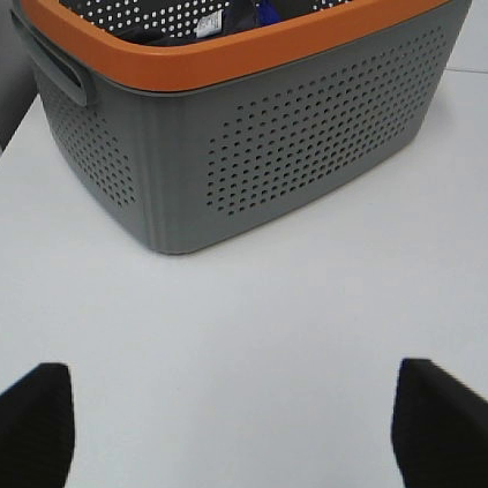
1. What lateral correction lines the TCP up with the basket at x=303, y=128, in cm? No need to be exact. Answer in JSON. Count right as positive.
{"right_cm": 6}
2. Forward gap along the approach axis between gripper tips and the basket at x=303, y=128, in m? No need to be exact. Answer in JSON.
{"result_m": 0.34}
